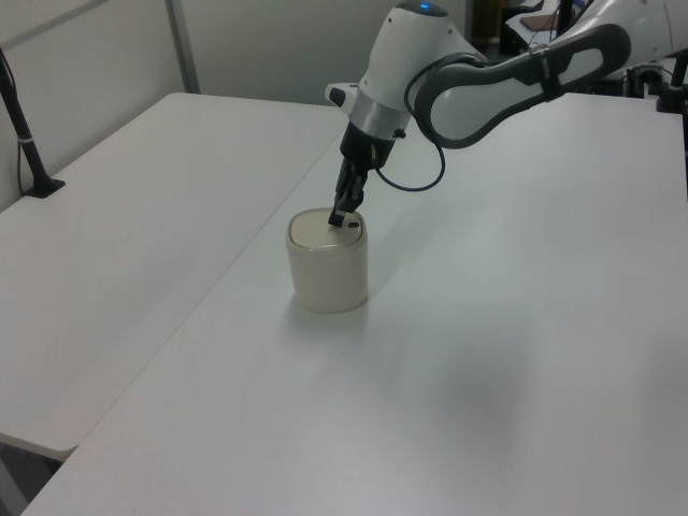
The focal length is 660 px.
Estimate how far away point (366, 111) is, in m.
0.908
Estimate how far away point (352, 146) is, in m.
0.948
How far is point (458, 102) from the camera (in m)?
0.788
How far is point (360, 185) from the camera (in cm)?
97.0
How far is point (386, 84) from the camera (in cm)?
88.2
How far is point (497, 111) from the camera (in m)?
0.795
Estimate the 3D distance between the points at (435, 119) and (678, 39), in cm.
30.1
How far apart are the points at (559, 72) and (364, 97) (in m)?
0.261
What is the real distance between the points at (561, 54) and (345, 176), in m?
0.355
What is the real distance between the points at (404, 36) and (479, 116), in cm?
15.1
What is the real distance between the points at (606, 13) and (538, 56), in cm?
9.3
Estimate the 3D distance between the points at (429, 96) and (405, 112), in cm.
10.6
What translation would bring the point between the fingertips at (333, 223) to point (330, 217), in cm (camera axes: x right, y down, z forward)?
-0.5, -0.8, -1.4
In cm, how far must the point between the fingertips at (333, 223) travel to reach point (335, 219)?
2.1
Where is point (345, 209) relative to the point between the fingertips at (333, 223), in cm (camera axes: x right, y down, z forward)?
1.9, -1.9, -5.2
